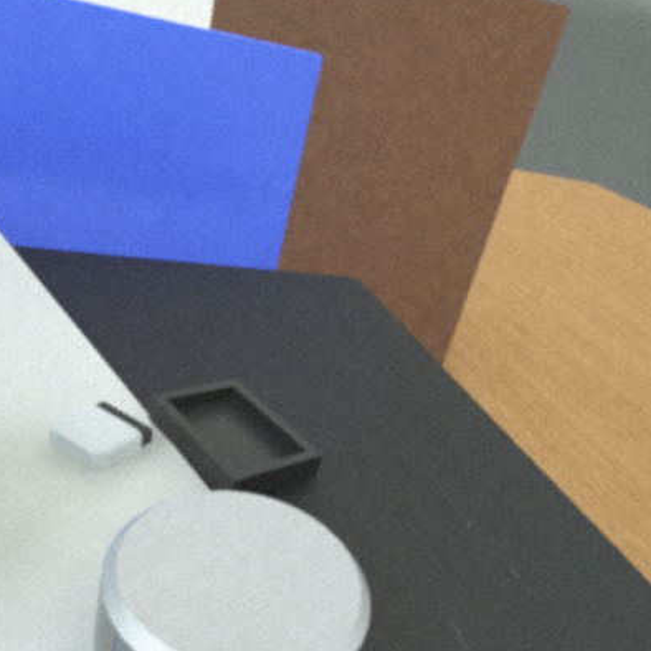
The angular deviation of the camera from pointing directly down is 67 deg.
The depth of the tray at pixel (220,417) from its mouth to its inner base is 8 mm.
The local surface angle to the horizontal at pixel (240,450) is 0 deg.
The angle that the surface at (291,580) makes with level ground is 0 deg.
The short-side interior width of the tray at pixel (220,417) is 39 mm.
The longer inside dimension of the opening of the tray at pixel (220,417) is 61 mm.
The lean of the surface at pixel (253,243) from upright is 0 deg.
